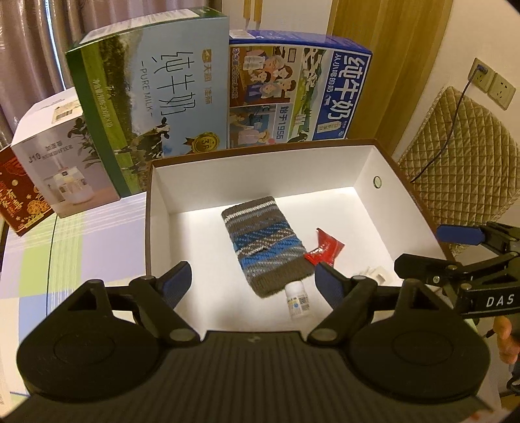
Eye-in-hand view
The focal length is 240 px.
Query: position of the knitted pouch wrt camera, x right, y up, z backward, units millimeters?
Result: (23, -62, -325)
